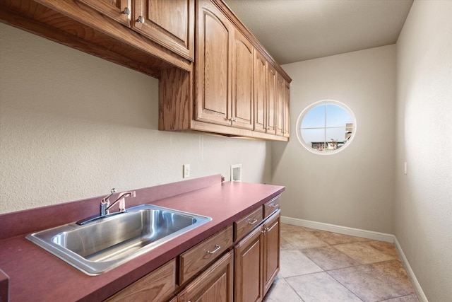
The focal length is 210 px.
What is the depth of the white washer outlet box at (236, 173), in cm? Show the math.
Opposite edges: (236, 164), (236, 181)
True size ≈ 21.2 cm
Apparent size = 181 - 164 = 17 px
Depth = focal length · true size / apparent size = 210 · 21.2 / 17 = 261.9 cm
